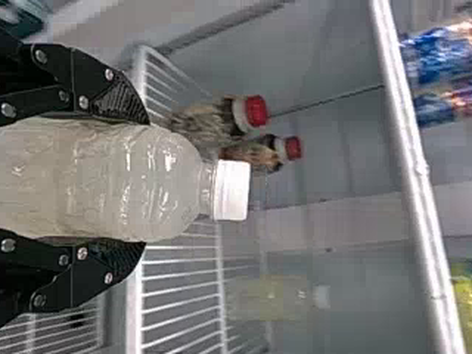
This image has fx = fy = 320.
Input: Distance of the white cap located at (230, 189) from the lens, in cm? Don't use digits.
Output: sixteen centimetres
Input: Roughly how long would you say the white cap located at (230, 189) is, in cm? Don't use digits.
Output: three centimetres
